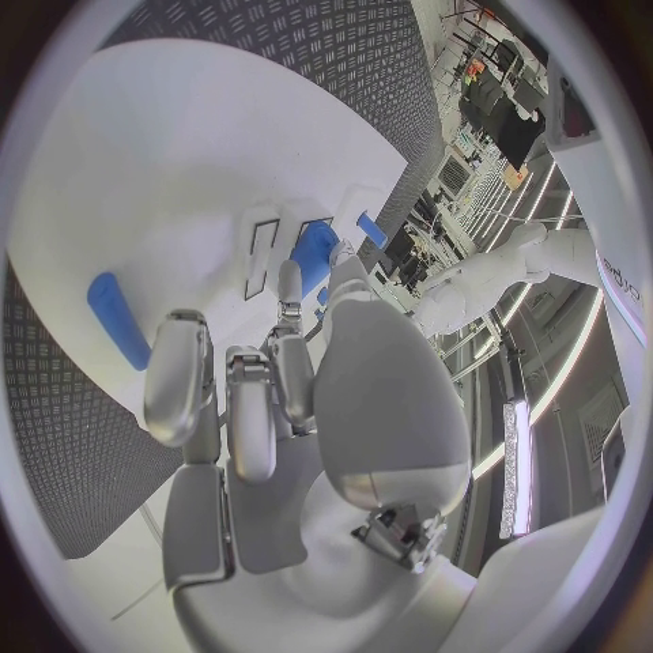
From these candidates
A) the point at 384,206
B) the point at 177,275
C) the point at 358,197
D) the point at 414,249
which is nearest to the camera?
the point at 177,275

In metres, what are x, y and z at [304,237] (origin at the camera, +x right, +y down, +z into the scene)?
(-0.012, -0.049, 0.122)

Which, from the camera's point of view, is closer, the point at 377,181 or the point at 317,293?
the point at 377,181

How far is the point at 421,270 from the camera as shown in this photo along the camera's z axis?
1550 millimetres

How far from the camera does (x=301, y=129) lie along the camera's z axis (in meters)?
0.08

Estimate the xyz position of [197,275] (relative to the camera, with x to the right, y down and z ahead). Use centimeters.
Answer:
(-7.1, -2.3, 9.1)

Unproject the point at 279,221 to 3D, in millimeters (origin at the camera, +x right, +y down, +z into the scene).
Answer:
(-25, -52, 105)

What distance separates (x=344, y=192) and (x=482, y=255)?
35.1 cm

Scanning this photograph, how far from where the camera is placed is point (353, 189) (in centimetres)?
16.7

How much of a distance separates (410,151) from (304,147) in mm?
226

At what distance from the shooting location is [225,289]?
11.8 centimetres

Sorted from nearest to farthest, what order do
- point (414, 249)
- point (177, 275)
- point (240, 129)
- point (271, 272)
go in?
point (240, 129) < point (177, 275) < point (271, 272) < point (414, 249)

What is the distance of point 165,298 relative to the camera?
80mm

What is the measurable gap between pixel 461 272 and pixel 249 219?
39.7 centimetres

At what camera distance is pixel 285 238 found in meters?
0.12

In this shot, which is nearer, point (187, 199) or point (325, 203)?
point (187, 199)

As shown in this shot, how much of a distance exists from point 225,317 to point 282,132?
11.5cm

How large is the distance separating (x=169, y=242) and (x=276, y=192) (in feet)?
0.22

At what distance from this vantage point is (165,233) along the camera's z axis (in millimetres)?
61

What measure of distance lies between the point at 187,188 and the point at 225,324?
101mm

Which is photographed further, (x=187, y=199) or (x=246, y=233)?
(x=246, y=233)

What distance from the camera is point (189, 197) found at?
0.202 feet

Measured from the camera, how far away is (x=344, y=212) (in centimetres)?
18.6
